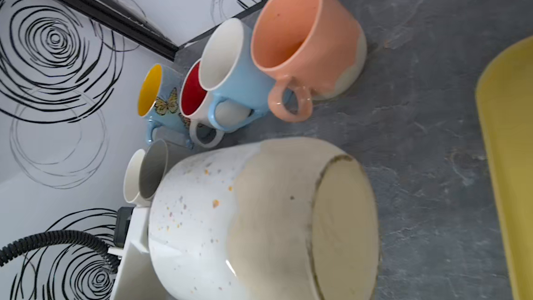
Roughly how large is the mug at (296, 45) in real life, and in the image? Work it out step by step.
True size ≈ 11.8 cm
Edges: (264, 8), (339, 94)
Size in pixels = sqrt((339 - 264)^2 + (94 - 8)^2) = 114 px
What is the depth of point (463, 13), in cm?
26.2
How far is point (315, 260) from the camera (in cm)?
10.7
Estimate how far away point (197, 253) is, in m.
0.13
